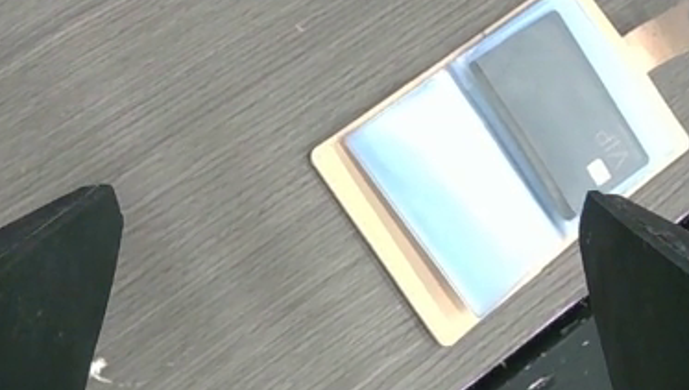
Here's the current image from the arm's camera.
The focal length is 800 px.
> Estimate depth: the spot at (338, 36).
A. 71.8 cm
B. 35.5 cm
B.
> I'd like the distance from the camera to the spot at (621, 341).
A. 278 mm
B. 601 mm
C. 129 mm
C.
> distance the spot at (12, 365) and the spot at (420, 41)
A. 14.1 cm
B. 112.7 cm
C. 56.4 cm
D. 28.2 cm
D.
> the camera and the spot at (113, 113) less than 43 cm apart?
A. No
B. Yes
B.
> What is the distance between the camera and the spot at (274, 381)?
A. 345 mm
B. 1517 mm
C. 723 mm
A.
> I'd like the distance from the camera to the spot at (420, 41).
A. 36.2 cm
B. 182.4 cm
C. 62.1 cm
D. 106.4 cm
A.
